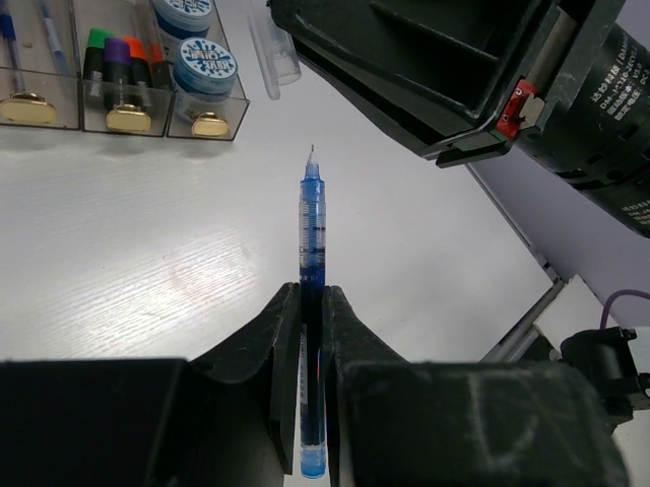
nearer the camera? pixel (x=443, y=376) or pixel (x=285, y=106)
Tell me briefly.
Pixel (x=443, y=376) is nearer.
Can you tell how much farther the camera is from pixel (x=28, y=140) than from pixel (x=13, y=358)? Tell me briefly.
80 millimeters farther.
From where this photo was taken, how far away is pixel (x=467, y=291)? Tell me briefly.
Close to 545 millimeters.
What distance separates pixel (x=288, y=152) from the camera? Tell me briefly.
About 512 millimeters.
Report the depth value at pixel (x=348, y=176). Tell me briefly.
I'd estimate 542 millimeters.
